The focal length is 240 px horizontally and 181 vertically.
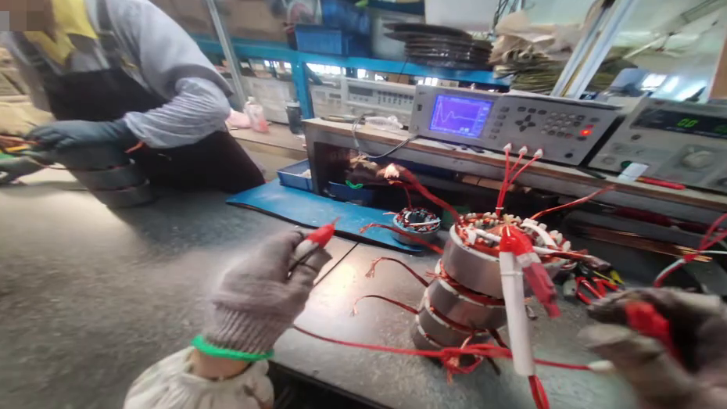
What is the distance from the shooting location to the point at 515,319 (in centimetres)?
14.6

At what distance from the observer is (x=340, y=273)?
1.688 feet

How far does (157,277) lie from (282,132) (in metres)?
1.45

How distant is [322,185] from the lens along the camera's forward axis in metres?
0.82

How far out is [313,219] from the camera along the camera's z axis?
689 millimetres

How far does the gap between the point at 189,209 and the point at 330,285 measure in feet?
1.70

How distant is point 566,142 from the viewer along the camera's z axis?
18.04 inches

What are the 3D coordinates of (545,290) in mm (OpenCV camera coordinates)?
(116, 72, 132)

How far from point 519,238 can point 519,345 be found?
0.10 meters

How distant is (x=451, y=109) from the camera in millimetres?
555

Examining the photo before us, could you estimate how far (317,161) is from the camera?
2.575 ft

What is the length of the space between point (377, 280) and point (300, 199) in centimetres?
44.3

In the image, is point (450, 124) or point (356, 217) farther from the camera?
point (356, 217)

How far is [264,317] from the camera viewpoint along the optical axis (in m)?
0.19

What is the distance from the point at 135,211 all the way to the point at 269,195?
1.020 ft

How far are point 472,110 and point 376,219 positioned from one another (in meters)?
0.40

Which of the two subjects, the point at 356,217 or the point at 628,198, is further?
the point at 356,217

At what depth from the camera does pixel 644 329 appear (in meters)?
0.10

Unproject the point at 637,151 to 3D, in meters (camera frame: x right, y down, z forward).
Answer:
(0.535, -0.142, 0.423)

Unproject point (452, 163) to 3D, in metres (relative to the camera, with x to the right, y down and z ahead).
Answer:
(0.206, -0.123, 0.559)
